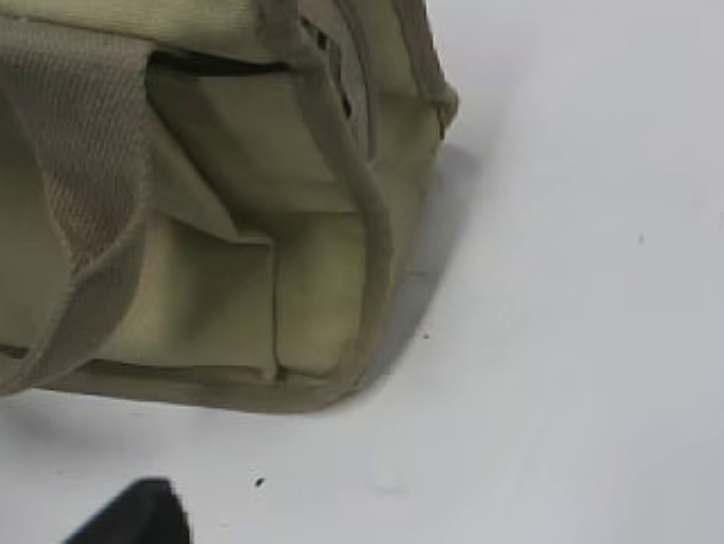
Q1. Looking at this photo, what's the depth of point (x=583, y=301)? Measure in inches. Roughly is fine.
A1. Looks like 15 in.

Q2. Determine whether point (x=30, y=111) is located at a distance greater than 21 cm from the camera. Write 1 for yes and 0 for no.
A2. 1

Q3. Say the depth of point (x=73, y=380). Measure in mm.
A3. The depth is 382 mm.

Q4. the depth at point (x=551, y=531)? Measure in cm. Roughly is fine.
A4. Approximately 33 cm.

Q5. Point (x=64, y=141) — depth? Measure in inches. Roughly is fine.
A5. Looks like 12 in.

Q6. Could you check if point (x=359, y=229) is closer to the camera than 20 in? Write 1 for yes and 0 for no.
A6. 1

